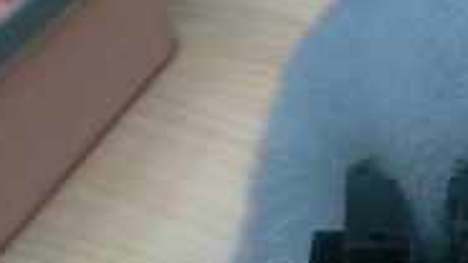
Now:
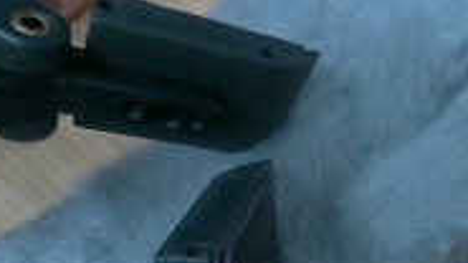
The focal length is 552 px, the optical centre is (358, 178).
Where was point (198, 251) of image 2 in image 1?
on the gripper
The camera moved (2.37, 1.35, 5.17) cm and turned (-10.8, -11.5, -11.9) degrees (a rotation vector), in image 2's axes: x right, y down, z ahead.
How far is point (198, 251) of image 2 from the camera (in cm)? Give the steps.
Match in image 1: it moves with the camera, so can't triangulate
Depth ≈ 6.9 cm
